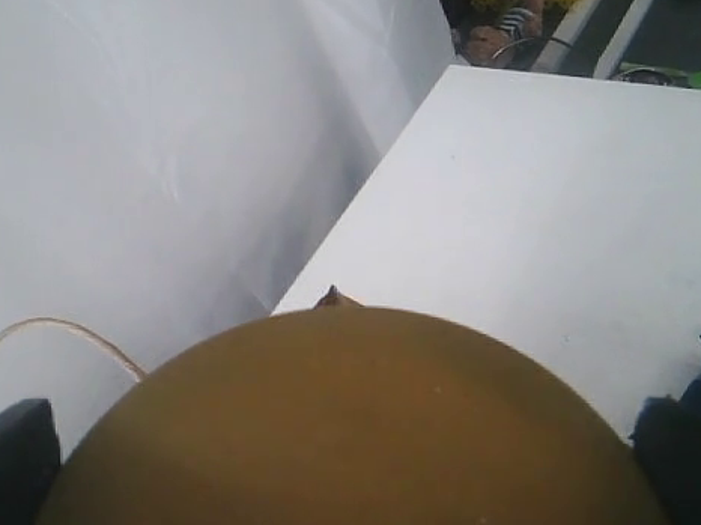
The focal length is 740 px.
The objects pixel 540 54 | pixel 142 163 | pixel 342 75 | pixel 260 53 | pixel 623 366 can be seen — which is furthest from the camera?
pixel 540 54

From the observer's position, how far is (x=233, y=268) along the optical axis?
2.388 feet

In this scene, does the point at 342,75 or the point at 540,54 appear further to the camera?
the point at 540,54

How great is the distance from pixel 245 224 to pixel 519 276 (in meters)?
0.27

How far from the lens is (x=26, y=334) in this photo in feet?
1.85

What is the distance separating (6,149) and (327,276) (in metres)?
0.29

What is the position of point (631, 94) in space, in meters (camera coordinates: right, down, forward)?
(0.256, -0.154, 0.684)

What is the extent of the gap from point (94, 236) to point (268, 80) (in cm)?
22.6

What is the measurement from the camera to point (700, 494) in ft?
0.33

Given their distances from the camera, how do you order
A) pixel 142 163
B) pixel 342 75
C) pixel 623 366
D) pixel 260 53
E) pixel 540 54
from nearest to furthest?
1. pixel 623 366
2. pixel 142 163
3. pixel 260 53
4. pixel 342 75
5. pixel 540 54

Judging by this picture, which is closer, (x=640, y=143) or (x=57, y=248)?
(x=57, y=248)

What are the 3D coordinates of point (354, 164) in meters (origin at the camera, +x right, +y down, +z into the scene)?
(0.004, -0.111, 0.838)

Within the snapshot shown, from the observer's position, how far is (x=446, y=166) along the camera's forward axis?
2.354 feet

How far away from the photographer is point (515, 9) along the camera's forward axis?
5.899 ft

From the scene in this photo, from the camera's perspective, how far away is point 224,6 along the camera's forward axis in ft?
2.09

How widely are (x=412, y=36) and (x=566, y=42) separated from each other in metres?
1.04

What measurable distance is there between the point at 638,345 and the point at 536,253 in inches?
4.59

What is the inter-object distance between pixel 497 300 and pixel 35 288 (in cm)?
35.9

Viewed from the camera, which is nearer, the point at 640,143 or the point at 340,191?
the point at 640,143

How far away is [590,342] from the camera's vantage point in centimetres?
54.7

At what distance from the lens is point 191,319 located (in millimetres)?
700

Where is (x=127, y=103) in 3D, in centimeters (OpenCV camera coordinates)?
(-17.7, -12.7, 58.5)

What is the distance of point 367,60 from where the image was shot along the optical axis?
2.653ft
